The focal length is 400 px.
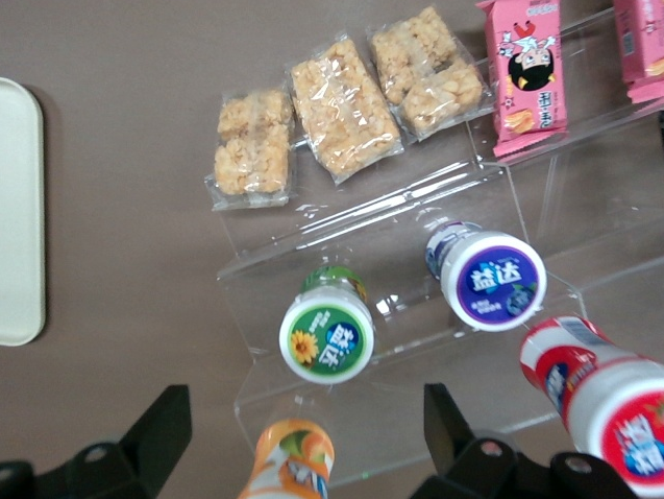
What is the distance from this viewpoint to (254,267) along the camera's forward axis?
0.403m

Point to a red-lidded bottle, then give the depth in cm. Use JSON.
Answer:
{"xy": [609, 402], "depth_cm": 16.4}

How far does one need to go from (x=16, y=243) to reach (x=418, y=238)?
1.334 ft

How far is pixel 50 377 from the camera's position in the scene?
43.7cm

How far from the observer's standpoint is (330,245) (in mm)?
393

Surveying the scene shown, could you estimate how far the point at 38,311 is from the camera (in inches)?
16.41

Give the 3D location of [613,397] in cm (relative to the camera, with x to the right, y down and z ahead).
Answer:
(11.7, 6.1, 16.4)

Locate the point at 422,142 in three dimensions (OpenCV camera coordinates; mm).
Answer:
(84, -99, 369)

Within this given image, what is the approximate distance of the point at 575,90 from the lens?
0.356 m

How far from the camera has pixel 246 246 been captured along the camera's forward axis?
39.9 centimetres

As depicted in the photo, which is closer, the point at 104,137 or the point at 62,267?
the point at 104,137

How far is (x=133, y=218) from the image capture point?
0.401 m

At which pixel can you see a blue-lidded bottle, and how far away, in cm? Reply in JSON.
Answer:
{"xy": [486, 279], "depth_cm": 21.8}

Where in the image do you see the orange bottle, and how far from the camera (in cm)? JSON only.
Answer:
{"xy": [291, 461], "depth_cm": 22.3}

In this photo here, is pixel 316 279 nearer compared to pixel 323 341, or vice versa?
pixel 323 341

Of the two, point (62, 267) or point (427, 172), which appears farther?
point (62, 267)

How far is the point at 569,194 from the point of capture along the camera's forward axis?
37.2 centimetres

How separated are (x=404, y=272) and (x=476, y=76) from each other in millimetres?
183

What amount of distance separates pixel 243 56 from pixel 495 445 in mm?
374

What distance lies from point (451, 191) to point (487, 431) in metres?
0.206
